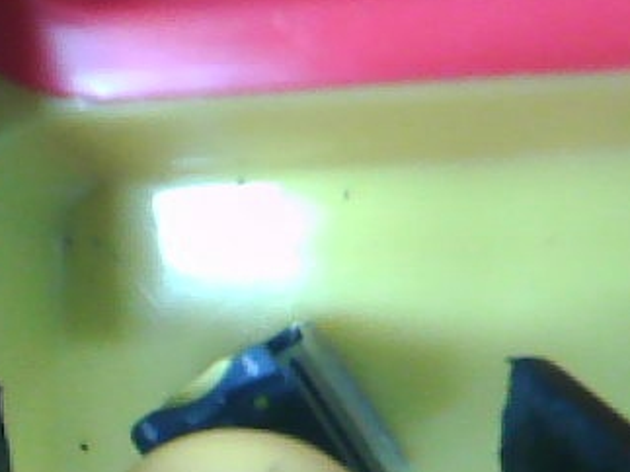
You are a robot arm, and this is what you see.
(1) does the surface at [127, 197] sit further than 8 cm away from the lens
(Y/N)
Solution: Y
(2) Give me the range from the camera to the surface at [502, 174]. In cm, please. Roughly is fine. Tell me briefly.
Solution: The estimated depth of the surface at [502, 174] from the camera is 18 cm.
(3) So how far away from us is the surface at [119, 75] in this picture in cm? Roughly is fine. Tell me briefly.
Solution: The z-distance from the camera to the surface at [119, 75] is 15 cm.
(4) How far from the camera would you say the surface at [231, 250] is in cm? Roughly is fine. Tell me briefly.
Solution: The depth of the surface at [231, 250] is 18 cm.
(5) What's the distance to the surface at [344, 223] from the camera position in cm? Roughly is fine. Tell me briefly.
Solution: The distance from the camera to the surface at [344, 223] is 18 cm.
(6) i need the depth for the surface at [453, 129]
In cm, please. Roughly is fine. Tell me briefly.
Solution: The surface at [453, 129] sits 17 cm from the camera.
